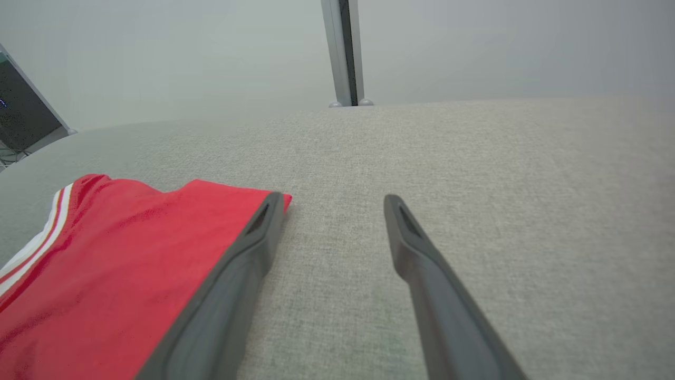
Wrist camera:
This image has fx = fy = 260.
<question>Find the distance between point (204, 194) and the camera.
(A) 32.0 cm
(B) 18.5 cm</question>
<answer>(B) 18.5 cm</answer>
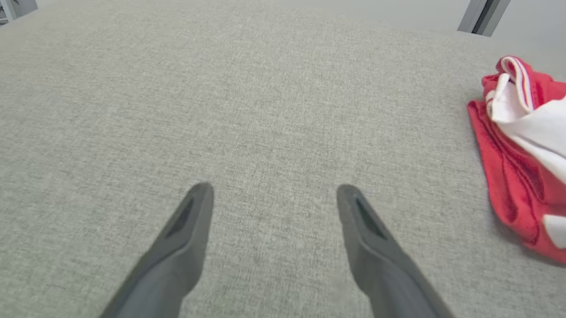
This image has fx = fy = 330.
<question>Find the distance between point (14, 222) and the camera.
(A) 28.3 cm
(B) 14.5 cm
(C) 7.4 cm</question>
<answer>(B) 14.5 cm</answer>
